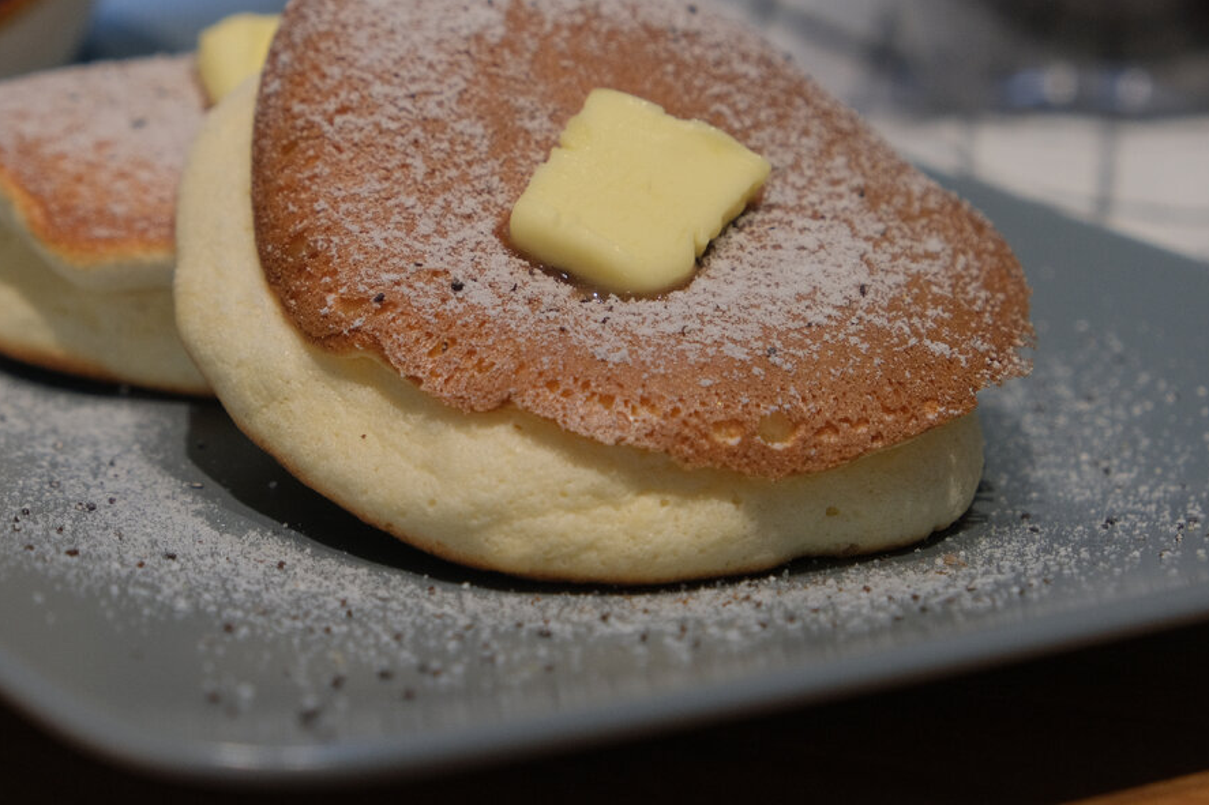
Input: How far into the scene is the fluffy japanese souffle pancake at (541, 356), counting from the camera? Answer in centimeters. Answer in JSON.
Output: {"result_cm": 25.8}
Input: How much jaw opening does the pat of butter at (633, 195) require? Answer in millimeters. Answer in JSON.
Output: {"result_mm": 25}
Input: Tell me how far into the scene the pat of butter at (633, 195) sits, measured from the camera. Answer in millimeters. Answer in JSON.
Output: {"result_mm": 273}
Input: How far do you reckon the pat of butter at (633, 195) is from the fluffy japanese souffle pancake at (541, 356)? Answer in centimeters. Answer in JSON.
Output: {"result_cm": 2.7}
